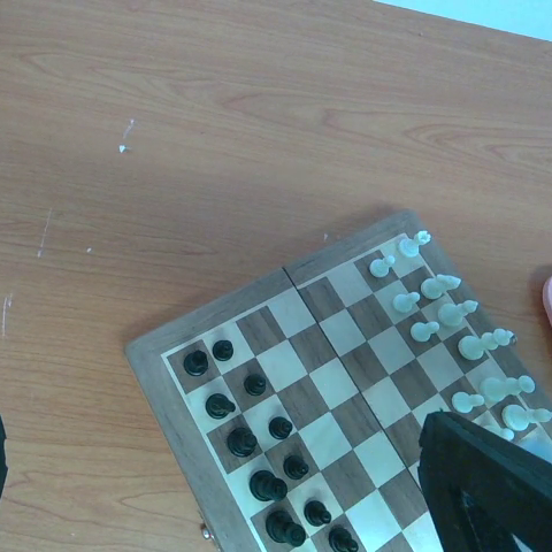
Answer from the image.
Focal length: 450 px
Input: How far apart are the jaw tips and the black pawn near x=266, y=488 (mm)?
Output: 220
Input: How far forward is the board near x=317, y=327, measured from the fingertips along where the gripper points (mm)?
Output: 234
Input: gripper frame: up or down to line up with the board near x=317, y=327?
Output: down
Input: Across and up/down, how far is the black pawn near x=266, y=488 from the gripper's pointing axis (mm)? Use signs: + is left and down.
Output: (-35, 172)
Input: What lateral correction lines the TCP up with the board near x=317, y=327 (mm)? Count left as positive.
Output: -83
